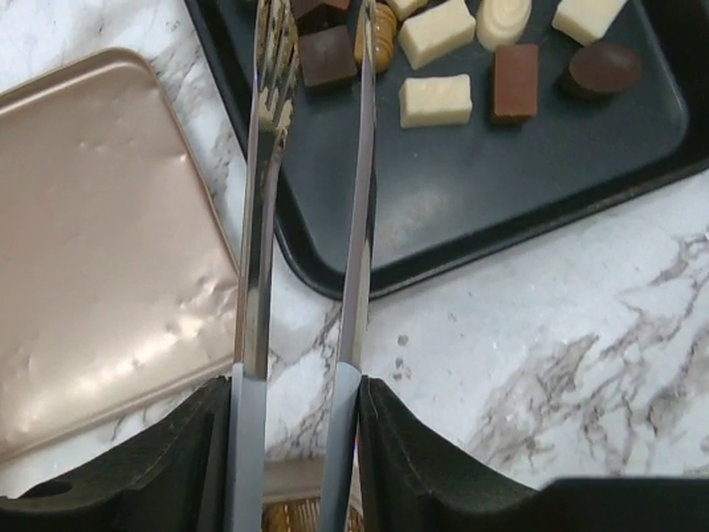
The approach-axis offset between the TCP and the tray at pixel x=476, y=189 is 15.1 centimeters.
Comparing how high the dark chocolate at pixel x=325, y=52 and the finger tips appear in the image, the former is higher.
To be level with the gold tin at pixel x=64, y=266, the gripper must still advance 12.5 centimeters.
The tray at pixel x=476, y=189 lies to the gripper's right.
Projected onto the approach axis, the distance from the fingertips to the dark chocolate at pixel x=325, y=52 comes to 19.6 centimeters.
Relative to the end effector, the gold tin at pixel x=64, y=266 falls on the left.
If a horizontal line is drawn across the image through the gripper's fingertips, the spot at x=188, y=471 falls below it.
